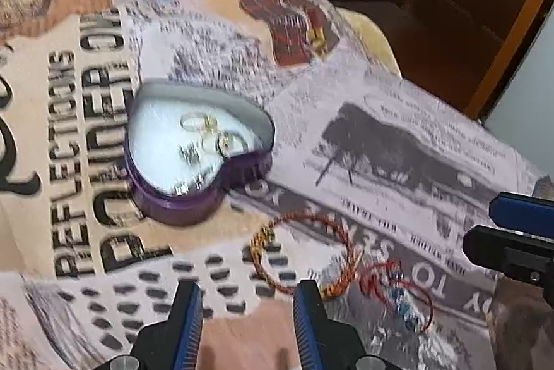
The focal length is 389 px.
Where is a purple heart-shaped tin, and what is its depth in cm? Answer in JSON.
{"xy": [198, 161], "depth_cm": 23.5}
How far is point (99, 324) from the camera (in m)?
0.177
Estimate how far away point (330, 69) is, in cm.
37.4
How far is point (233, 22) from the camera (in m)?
0.456
